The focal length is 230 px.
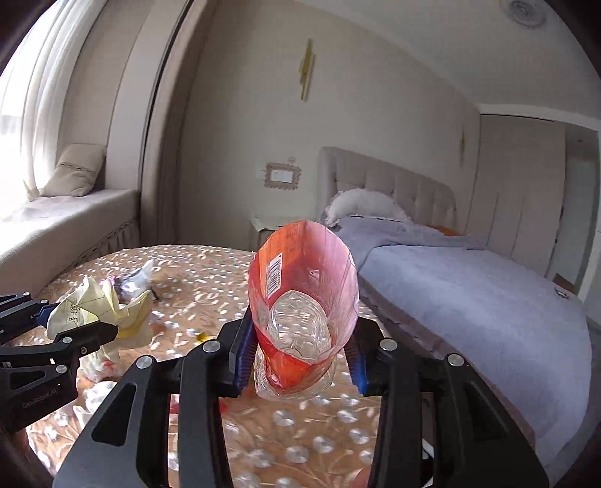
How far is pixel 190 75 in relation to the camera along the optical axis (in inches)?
40.63

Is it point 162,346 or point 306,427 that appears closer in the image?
point 306,427

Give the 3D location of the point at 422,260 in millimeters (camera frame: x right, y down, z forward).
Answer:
(618, 69, 1057)

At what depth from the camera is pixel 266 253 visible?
10.0cm

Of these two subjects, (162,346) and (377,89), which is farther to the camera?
(377,89)

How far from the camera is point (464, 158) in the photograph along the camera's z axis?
7.788ft

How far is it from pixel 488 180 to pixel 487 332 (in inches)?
119.70

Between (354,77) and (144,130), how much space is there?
66.92 inches

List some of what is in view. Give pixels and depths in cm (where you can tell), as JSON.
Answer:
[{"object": "squashed bottle", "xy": [301, 300]}, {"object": "bed", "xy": [488, 308], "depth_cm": 61.5}, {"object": "crushed bottle", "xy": [297, 338]}]

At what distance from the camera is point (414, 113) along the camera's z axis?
74.53 inches

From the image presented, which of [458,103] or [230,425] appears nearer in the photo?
[230,425]

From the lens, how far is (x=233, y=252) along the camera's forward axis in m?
0.700

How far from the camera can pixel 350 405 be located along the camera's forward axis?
24.2 centimetres

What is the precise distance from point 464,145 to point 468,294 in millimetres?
2687

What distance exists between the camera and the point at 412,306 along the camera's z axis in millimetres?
879

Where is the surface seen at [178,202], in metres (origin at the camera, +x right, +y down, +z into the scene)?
(-0.870, -0.319, 1.472)

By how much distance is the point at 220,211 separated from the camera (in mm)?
1617

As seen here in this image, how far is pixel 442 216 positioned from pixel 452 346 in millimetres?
2094
